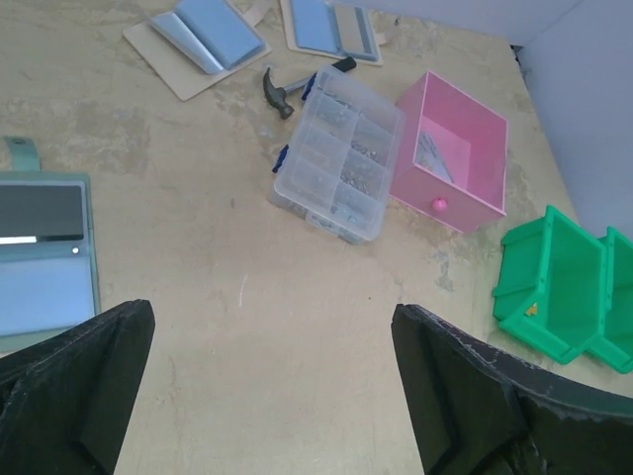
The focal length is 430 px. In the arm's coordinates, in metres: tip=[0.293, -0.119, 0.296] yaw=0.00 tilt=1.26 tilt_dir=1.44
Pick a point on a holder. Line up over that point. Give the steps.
Holder: at (26, 262)
Where the gripper would land: (159, 374)
Gap right in the image ≈ -0.125 m
Gap up in the image ≈ 0.085 m
Image right, in the arm's axes = (cos(yaw), sin(yaw)) = (cos(0.00), sin(0.00)) = (1.000, 0.000)
Image up, in the arm's axes = (-sin(yaw), cos(yaw)) = (0.000, 1.000)
Move = gap right × image right + gap up × image up = -0.125 × (1.000, 0.000) + 0.085 × (0.000, 1.000) = (-0.125, 0.085) m
Goal = tip + move = (0.293, -0.119) + (-0.125, 0.085) = (0.168, -0.034) m
Length of the move = √((-0.125)² + 0.085²) = 0.151 m
Lined up already (within 0.02 m)? 0.151 ≥ 0.02, so no
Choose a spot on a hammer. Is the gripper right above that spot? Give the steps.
Hammer: at (276, 95)
Where the gripper would land: (159, 374)
Gap right in the image ≈ 0.096 m
Gap up in the image ≈ 0.337 m
Image right, in the arm's axes = (cos(yaw), sin(yaw)) = (cos(0.00), sin(0.00)) = (1.000, 0.000)
Image up, in the arm's axes = (-sin(yaw), cos(yaw)) = (0.000, 1.000)
Move = gap right × image right + gap up × image up = 0.096 × (1.000, 0.000) + 0.337 × (0.000, 1.000) = (0.096, 0.337) m
Goal = tip + move = (0.293, -0.119) + (0.096, 0.337) = (0.389, 0.218) m
Length of the move = √(0.096² + 0.337²) = 0.350 m
Lined up (within 0.02 m)? 0.350 ≥ 0.02, so no
